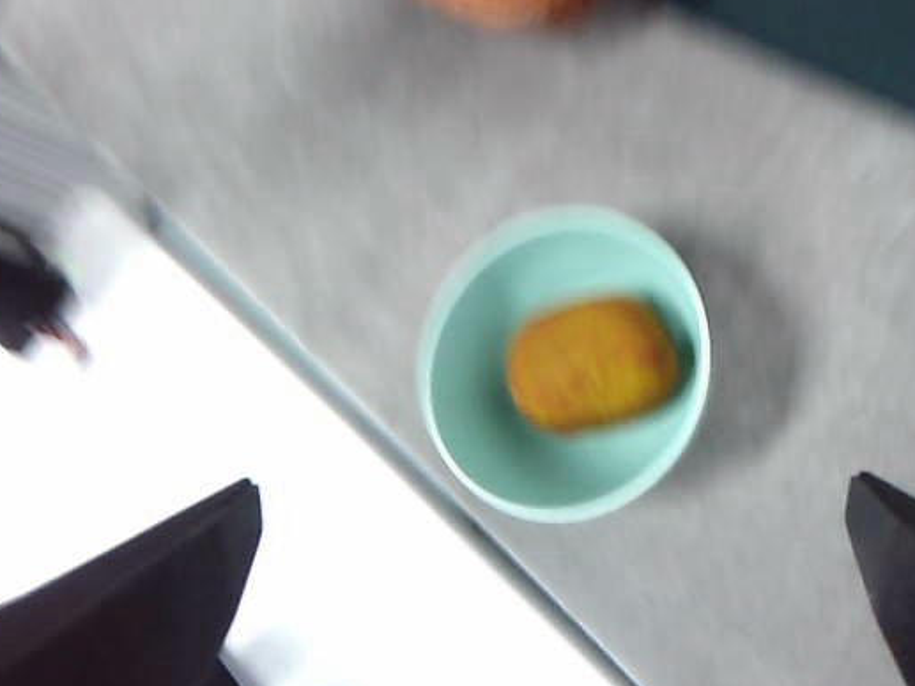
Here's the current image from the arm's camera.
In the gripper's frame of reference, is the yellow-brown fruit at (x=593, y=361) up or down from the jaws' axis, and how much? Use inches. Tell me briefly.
It's 2.3 in down.
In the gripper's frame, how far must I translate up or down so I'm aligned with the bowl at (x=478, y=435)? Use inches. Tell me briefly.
Go 3.8 in down.
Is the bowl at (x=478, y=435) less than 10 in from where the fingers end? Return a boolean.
true
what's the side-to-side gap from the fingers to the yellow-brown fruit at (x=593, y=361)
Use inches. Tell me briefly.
0.6 in to the right, roughly.
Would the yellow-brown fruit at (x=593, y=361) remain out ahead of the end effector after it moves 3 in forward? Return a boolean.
true
